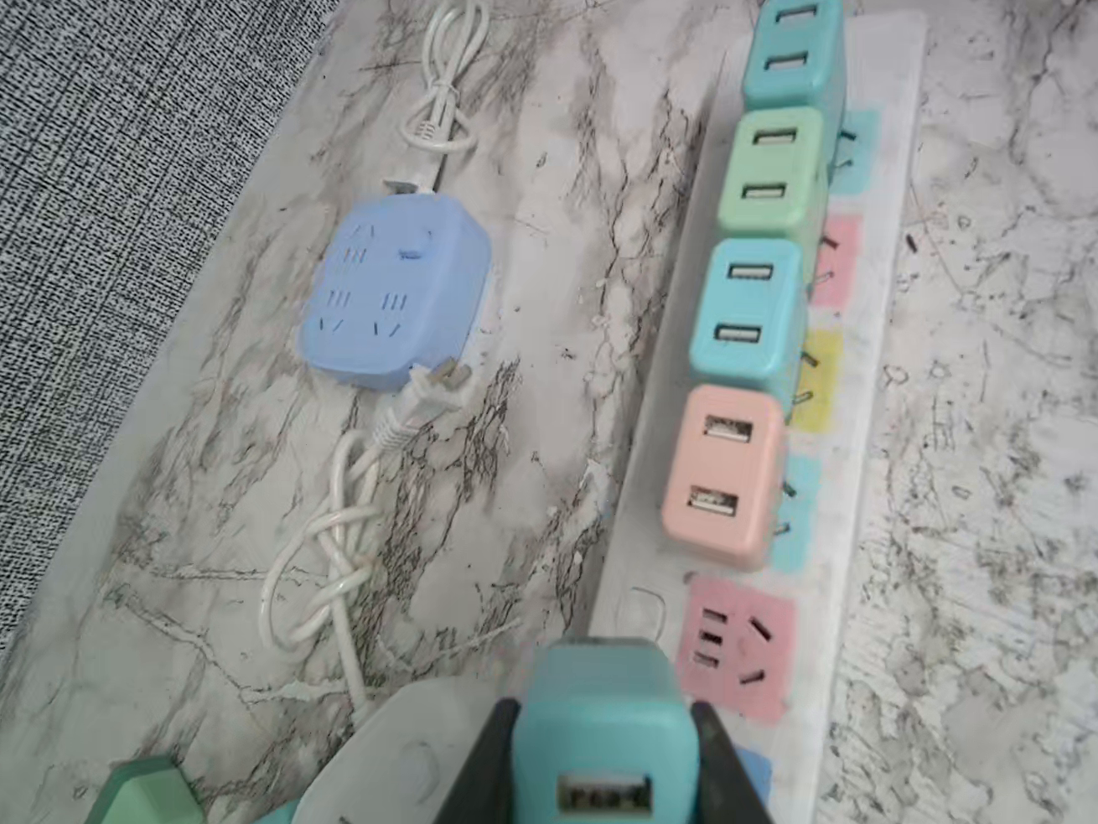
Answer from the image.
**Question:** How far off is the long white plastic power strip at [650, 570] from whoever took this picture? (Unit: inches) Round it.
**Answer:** about 7 inches

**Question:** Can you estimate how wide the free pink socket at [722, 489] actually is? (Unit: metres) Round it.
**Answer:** about 0.03 metres

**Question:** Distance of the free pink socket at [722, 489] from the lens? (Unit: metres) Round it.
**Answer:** about 0.14 metres

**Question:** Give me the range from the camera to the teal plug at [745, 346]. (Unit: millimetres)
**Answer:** about 149 millimetres

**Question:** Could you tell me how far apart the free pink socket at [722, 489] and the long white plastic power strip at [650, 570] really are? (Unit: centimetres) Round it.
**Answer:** about 6 centimetres

